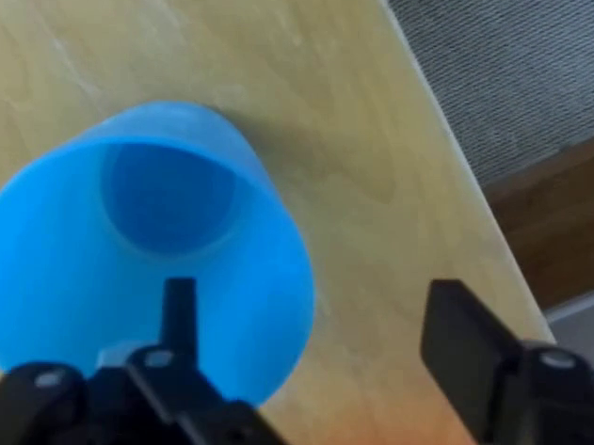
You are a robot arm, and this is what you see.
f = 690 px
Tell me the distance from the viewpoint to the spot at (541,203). ~42.8 in.
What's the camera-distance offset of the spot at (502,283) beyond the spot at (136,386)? ~5.3 in.
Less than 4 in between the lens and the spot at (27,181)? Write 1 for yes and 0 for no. 0
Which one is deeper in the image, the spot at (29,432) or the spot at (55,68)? The spot at (55,68).
